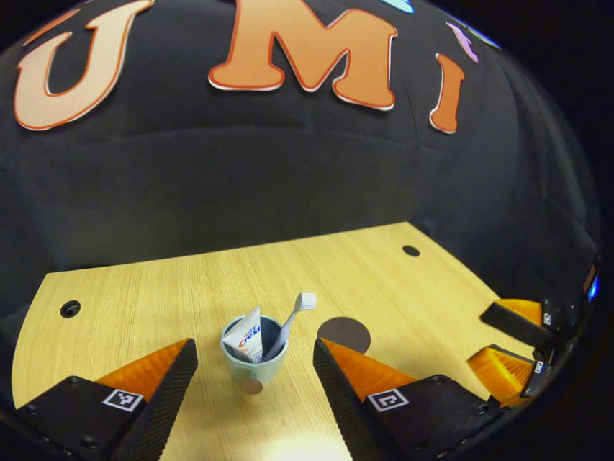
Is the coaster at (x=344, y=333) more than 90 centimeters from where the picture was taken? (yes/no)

No.

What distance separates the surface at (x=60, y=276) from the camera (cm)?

Roughly 32.4 centimeters from the viewpoint.

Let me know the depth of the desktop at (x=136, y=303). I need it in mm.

Maybe 354 millimeters.

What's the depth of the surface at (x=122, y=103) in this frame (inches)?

9.2 inches.

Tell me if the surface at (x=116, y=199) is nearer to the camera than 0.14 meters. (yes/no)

No.

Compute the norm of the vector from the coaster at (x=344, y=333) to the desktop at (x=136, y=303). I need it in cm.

They're about 42.4 centimeters apart.

